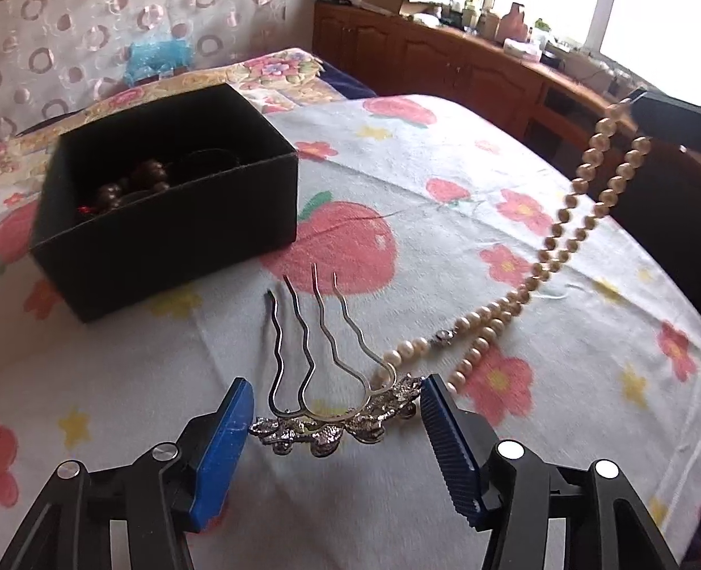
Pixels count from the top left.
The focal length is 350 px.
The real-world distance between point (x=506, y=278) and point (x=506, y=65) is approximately 126.6 centimeters.
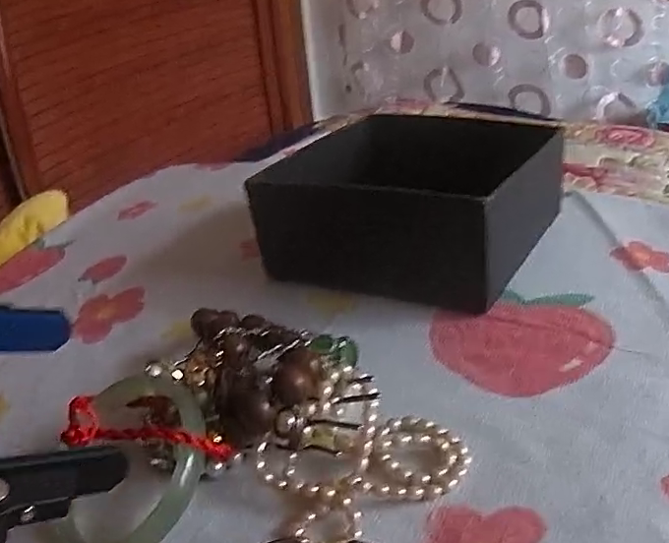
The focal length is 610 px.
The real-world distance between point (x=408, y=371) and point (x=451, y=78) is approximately 213.5 centimeters.
